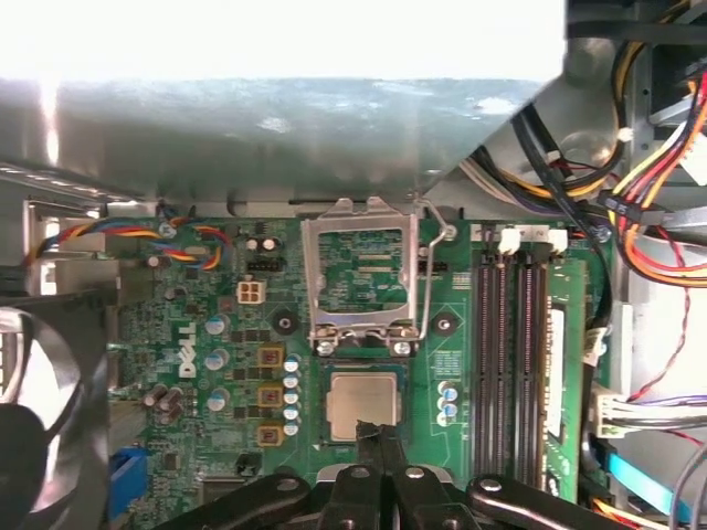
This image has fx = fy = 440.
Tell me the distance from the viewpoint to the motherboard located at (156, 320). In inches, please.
about 8.1 in
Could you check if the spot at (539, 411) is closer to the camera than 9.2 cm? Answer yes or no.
no
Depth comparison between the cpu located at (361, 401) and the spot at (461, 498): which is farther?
the cpu located at (361, 401)
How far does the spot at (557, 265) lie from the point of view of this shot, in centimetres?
about 18.8 cm
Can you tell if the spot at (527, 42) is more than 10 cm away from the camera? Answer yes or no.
no
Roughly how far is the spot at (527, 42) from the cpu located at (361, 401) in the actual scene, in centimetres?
about 16.7 cm
